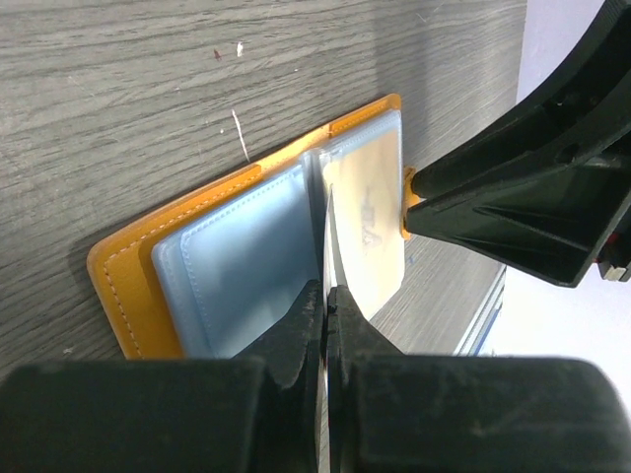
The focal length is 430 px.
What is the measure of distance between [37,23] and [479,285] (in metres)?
0.441

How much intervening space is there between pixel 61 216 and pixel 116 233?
0.012 metres

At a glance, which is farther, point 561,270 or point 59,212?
point 561,270

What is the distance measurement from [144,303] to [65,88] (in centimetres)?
5.2

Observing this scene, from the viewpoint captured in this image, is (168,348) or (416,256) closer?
(168,348)

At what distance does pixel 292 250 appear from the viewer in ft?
0.485

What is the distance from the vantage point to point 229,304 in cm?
12.8

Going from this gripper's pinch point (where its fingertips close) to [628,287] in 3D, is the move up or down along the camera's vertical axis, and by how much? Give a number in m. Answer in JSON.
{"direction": "down", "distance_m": 0.040}

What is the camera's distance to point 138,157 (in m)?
0.106

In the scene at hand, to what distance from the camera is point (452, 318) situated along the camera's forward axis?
1.241 ft

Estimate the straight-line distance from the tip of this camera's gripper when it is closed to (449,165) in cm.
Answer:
10.1

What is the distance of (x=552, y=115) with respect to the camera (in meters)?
0.181

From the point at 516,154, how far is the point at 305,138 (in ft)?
0.346

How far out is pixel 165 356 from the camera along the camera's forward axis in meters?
0.117

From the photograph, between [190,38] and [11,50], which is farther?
[190,38]

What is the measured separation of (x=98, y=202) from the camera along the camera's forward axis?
0.327 ft

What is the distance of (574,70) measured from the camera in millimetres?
170

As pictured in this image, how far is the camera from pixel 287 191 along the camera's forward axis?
0.455 feet

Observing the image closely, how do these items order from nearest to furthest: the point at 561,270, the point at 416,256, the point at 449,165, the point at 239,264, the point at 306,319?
the point at 306,319 → the point at 239,264 → the point at 561,270 → the point at 449,165 → the point at 416,256

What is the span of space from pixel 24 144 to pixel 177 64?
4.2 centimetres

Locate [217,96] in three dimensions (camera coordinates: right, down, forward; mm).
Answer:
(-28, -40, 121)

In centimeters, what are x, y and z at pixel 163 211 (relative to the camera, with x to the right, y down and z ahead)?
(-3.9, -0.7, 11.2)

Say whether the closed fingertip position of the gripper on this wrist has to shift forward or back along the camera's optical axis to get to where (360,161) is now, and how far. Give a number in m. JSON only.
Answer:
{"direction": "forward", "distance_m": 0.019}

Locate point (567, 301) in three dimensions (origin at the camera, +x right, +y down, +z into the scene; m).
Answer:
(0.318, 0.081, 0.523)

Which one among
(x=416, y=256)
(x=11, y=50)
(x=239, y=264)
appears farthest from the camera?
(x=416, y=256)

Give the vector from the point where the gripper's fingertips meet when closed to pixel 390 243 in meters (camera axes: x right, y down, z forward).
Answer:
(0.035, -0.015, 0.061)

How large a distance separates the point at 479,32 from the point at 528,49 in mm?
158
